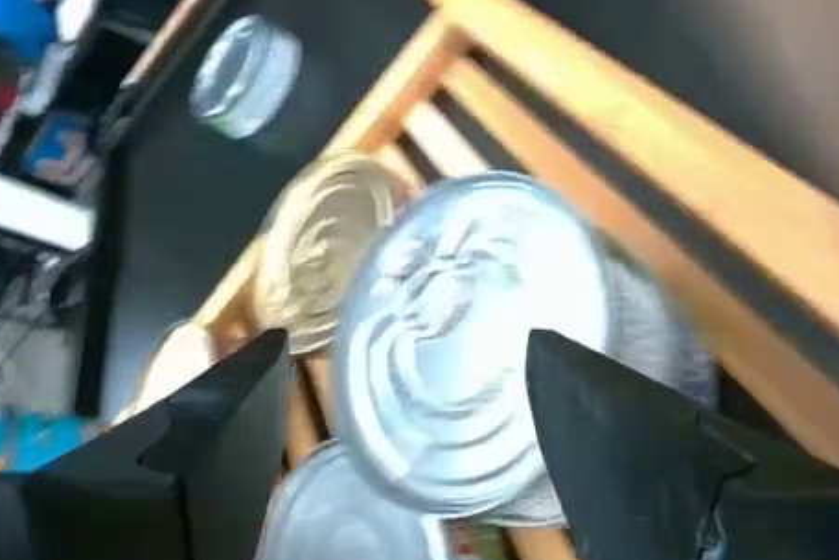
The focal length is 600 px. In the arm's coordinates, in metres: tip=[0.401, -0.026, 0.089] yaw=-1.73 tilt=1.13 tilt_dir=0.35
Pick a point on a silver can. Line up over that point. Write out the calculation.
Silver can: at (475, 343)
Spot straight below the gripper: (511, 388)
Error right in the image ≈ -0.008 m
Error up in the image ≈ 0.013 m
Image right, in the arm's axes = (cos(yaw), sin(yaw)) = (cos(-1.73), sin(-1.73)) = (-0.159, -0.987)
Image up, in the arm's axes = (-sin(yaw), cos(yaw)) = (0.987, -0.159)
Move = error right × image right + error up × image up = -0.008 × (-0.159, -0.987) + 0.013 × (0.987, -0.159) = (0.014, 0.006) m
Target = tip + move = (0.401, -0.026) + (0.014, 0.006) = (0.415, -0.020) m
Distance to move = √(0.014² + 0.006²) = 0.015 m
Lined up before moving (within 0.02 m)? 0.015 < 0.02, so yes
